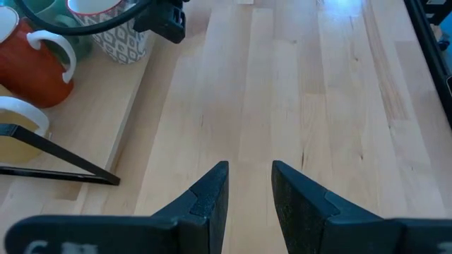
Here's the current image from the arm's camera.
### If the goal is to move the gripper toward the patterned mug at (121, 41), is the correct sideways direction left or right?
left

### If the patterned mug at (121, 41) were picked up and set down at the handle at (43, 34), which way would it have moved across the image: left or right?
left

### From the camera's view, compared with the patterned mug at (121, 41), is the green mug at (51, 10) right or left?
left

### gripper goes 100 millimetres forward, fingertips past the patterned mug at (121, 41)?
No.

